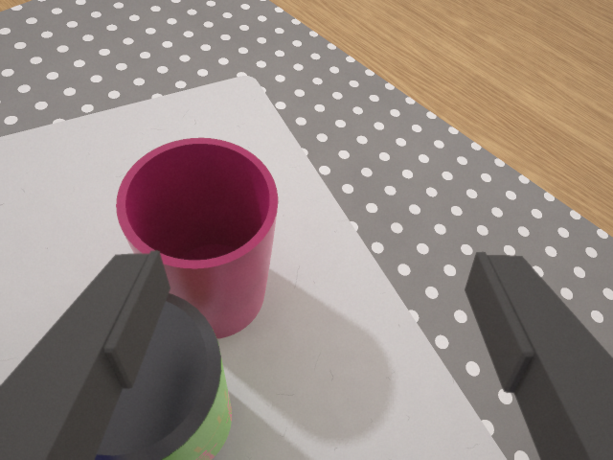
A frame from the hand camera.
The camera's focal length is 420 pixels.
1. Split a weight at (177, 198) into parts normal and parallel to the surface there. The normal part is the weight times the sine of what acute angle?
around 1°
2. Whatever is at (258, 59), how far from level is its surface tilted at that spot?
around 0°
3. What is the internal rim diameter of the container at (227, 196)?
around 0.062 metres
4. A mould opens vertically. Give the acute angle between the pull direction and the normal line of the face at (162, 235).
around 89°
